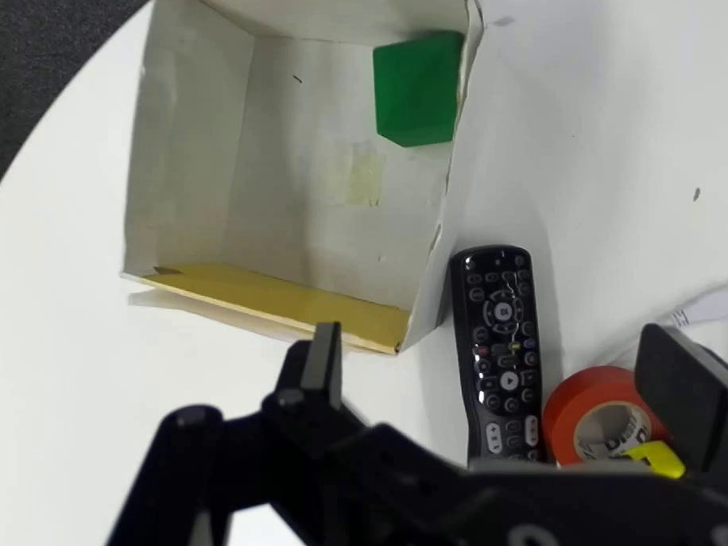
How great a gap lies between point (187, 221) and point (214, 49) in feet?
0.37

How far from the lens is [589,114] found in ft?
1.05

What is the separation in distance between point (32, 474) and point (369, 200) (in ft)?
1.33

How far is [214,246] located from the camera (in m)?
0.40

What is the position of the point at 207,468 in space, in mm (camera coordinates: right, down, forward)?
(-27, 33, 93)

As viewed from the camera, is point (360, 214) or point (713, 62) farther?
point (360, 214)

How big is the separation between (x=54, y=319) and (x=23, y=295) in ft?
0.14

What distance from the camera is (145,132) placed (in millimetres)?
318

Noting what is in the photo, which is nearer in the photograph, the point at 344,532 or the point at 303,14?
the point at 344,532

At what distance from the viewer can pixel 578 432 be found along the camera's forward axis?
0.991ft

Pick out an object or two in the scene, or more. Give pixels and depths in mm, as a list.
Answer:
- white USB plug [710,303]: 302 mm
- green block [420,87]: 301 mm
- black remote control [503,331]: 311 mm
- red tape roll [570,414]: 296 mm

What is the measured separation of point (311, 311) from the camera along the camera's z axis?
1.022ft

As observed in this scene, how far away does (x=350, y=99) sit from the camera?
370 mm

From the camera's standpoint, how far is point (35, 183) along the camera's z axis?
18.90 inches

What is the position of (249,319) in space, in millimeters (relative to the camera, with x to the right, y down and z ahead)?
(-63, 26, 300)

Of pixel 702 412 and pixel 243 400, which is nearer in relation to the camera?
pixel 702 412

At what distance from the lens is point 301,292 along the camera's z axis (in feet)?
1.18

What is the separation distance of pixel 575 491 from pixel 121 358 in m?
0.44
